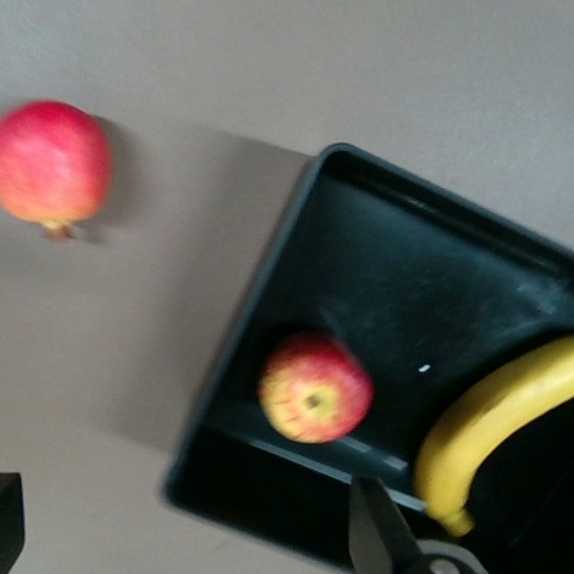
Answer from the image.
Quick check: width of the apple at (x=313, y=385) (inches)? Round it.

3

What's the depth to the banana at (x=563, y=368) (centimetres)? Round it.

38

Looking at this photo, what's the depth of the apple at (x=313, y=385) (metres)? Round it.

0.36

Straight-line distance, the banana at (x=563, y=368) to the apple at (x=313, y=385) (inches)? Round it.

7

